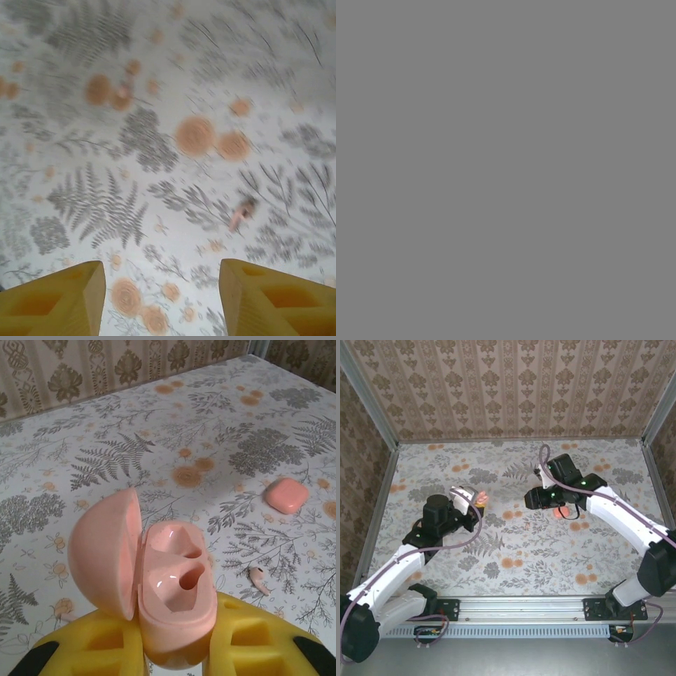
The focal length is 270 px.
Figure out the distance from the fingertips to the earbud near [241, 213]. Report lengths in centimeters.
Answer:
17.9
